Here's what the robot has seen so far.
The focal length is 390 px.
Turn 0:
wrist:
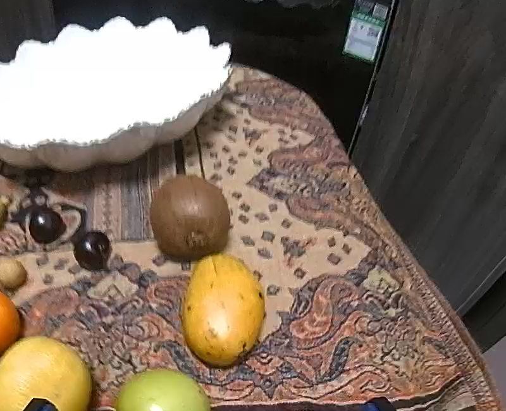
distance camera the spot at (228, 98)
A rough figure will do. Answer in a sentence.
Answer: Measured from the camera, the spot at (228, 98) is 46 centimeters away.
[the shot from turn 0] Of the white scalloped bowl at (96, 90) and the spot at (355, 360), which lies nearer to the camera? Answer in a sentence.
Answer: Depth-wise, of the white scalloped bowl at (96, 90) and the spot at (355, 360), the nearer is the spot at (355, 360).
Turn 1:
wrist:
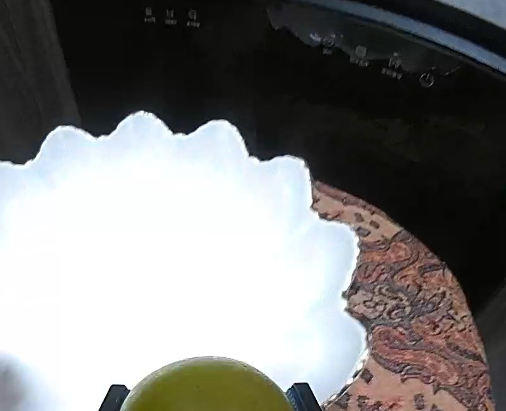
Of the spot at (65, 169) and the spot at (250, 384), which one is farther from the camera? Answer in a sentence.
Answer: Of the pair the spot at (250, 384) and the spot at (65, 169), the one farther out is the spot at (65, 169).
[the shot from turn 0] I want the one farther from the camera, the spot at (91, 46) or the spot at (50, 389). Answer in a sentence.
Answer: Measured from the camera, the farther of the spot at (91, 46) and the spot at (50, 389) is the spot at (91, 46).
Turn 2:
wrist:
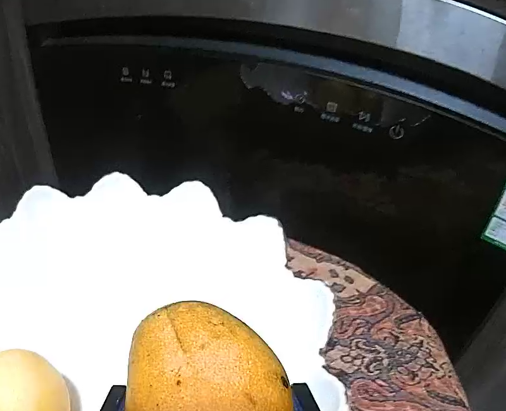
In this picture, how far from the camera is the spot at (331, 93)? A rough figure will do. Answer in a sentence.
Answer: The spot at (331, 93) has a depth from the camera of 31 centimeters.
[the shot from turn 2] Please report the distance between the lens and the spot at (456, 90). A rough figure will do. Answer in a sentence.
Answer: From the lens, the spot at (456, 90) is about 26 centimeters away.
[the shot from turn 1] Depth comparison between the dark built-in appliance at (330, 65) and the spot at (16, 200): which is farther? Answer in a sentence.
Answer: Of the dark built-in appliance at (330, 65) and the spot at (16, 200), the one sitting further away is the dark built-in appliance at (330, 65).
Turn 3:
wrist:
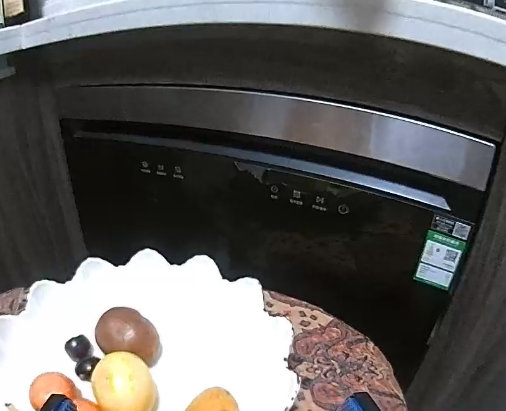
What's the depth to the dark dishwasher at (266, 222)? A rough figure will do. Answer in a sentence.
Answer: The dark dishwasher at (266, 222) has a depth from the camera of 49 centimeters.
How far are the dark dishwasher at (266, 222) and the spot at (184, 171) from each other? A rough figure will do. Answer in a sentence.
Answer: The dark dishwasher at (266, 222) and the spot at (184, 171) are 13 centimeters apart.
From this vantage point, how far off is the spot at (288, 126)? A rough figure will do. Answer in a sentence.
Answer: Along the camera's viewing axis, the spot at (288, 126) is 42 centimeters out.
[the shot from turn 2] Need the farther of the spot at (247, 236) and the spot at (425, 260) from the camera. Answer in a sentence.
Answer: Comparing how far the spot at (247, 236) and the spot at (425, 260) are from the camera, the farther is the spot at (425, 260).
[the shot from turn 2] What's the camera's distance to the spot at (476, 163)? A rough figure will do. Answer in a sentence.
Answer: From the lens, the spot at (476, 163) is about 27 centimeters away.
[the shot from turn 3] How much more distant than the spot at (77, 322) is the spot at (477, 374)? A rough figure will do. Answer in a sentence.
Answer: The distance from the camera to the spot at (477, 374) minus the distance to the spot at (77, 322) comes out to 6 centimeters.
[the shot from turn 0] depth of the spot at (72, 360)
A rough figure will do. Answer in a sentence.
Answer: The range from the camera to the spot at (72, 360) is 17 centimeters.
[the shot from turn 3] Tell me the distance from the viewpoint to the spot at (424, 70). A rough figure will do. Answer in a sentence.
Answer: The spot at (424, 70) lies at roughly 33 centimeters from the camera.
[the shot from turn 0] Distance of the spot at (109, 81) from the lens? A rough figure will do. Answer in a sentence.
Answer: The spot at (109, 81) sits 45 centimeters from the camera.
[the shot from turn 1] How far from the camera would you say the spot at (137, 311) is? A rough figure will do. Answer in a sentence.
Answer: The z-distance from the camera to the spot at (137, 311) is 23 centimeters.
